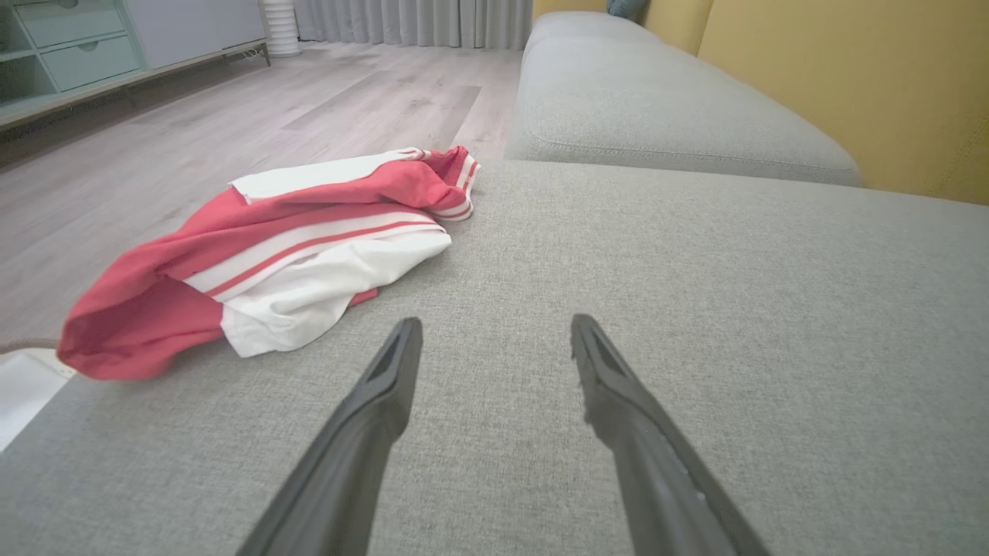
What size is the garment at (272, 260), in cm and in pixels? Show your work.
True span ≈ 24.5 cm
Endpoints: (96, 379), (436, 151)
Apparent span = √((436 − 96)² + (379 − 151)²) = 409 px
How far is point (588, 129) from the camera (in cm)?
57.9
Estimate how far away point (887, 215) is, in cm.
32.0
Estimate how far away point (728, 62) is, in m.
1.092
